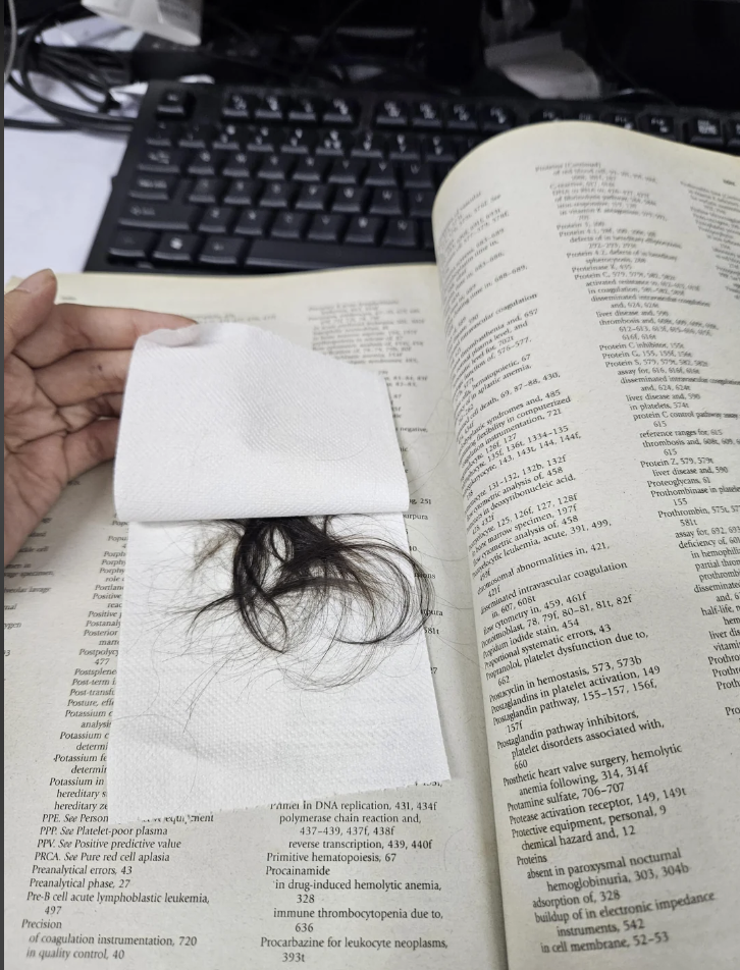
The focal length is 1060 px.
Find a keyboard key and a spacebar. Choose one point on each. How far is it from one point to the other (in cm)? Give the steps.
Keyboard key: at (159, 216), depth ≈ 44.3 cm
Spacebar: at (327, 256), depth ≈ 43.8 cm
Gap in the image plane ≈ 7.3 cm
Depth gap = 44.3 − 43.8 = 0.5 cm
Total distance = √(gap in the image plane² + depth gap²) = √(7.3² + 0.5²) = 7.3 cm
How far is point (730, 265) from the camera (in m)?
0.395
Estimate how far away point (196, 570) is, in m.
0.357
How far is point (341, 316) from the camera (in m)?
0.426
